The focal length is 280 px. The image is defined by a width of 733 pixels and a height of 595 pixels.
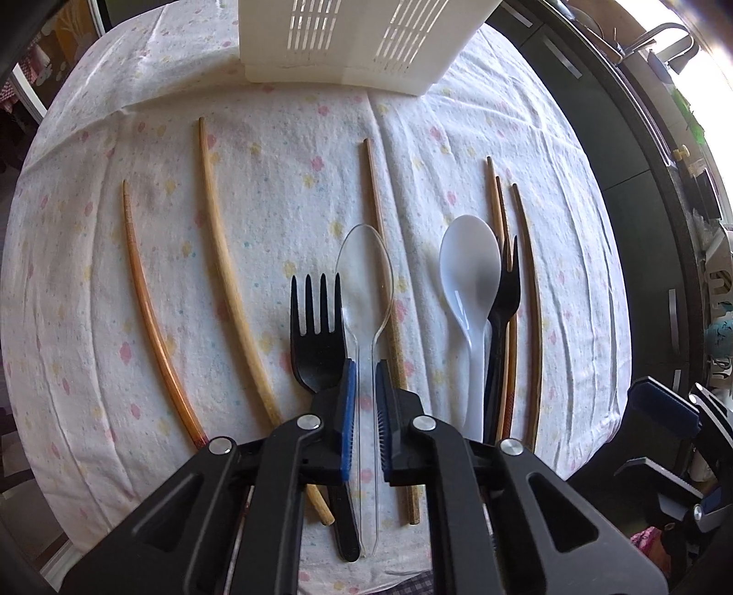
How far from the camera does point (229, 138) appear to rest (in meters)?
0.128

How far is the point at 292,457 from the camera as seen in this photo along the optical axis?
0.065 metres

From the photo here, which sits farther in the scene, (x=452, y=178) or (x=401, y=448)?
(x=452, y=178)

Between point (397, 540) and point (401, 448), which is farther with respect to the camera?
point (397, 540)

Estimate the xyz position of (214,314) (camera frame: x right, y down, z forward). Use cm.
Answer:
(-7.0, 0.7, 11.8)

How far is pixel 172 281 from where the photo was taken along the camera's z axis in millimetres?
114

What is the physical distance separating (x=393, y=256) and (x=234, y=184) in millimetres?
93

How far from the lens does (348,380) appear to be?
0.352 ft

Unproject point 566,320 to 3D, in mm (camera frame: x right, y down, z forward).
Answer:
(159, 16, 179)

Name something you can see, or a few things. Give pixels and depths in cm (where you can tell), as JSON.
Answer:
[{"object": "clear spoon", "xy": [364, 293]}, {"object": "cloth", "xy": [457, 137], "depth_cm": 16.9}, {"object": "black fork", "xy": [318, 355], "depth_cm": 12.8}]

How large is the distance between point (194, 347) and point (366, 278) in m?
0.091

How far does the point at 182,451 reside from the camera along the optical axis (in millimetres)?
104

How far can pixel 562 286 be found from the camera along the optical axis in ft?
0.596

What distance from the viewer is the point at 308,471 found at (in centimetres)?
6.5

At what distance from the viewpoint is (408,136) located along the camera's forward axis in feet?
0.516

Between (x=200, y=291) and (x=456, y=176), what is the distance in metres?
0.164

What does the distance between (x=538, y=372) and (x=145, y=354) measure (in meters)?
0.234
